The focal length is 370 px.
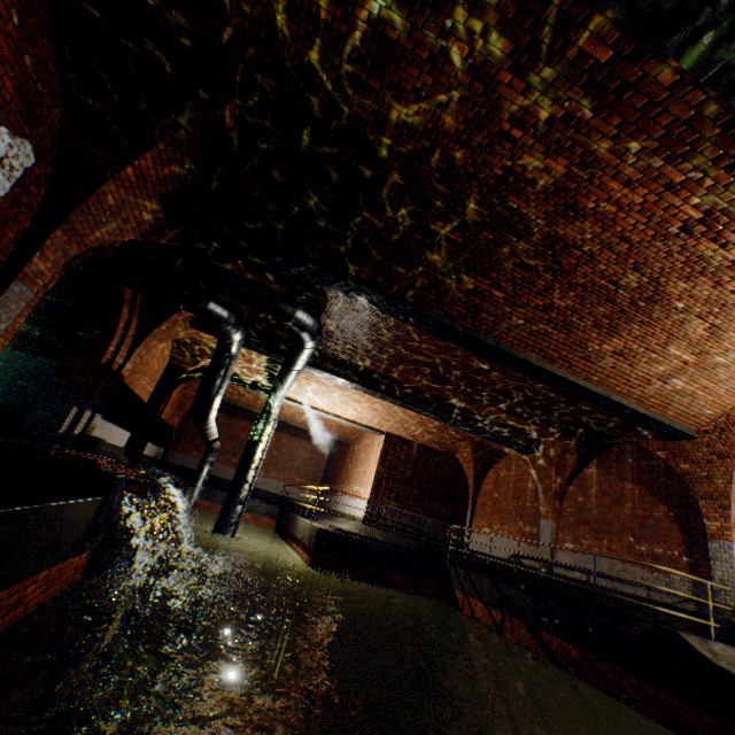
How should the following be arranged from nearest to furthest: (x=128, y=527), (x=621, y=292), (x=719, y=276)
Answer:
(x=719, y=276), (x=621, y=292), (x=128, y=527)

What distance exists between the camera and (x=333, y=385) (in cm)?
1361

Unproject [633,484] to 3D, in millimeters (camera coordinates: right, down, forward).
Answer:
(7675, 3365, 10609)

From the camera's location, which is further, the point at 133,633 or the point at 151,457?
the point at 151,457

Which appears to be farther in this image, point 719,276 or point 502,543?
point 502,543

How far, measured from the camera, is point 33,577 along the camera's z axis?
3699 mm

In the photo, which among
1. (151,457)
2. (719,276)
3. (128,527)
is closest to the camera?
(719,276)

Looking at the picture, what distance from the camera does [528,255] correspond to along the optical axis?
551 centimetres

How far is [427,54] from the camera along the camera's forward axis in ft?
11.4

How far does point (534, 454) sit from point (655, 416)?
534 cm

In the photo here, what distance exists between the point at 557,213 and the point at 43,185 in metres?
6.81

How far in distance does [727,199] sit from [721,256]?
1.06 m

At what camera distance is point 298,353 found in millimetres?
9664

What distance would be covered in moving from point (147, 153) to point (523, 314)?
631 centimetres

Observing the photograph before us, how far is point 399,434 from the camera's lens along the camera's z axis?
54.7 feet

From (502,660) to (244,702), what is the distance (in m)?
7.15

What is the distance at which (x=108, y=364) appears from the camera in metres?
8.96

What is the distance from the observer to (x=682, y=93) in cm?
309

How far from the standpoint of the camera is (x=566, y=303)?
619cm

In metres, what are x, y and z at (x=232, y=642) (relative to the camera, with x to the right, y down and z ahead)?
(-5.09, 10.37, 13.85)

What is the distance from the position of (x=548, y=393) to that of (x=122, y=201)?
9.56 metres

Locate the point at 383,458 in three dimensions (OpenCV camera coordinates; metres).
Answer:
(0.68, 4.02, 16.17)

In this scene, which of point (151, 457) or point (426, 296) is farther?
point (151, 457)
